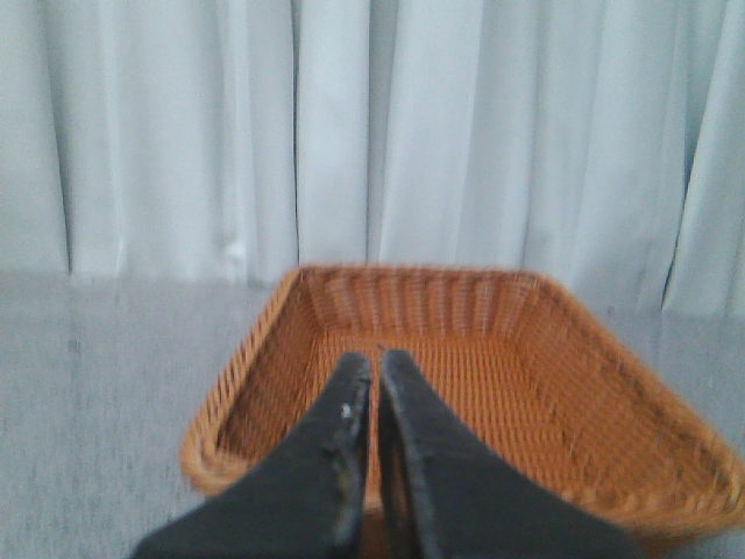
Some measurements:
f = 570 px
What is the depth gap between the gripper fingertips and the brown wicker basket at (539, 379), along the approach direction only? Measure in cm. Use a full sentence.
The axial distance from the jaws to the brown wicker basket at (539, 379) is 27.3 cm.
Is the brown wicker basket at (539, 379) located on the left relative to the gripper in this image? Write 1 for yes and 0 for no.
0
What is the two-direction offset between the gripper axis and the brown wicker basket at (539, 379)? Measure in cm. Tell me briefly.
Move 12.9 cm right and 16.5 cm down.
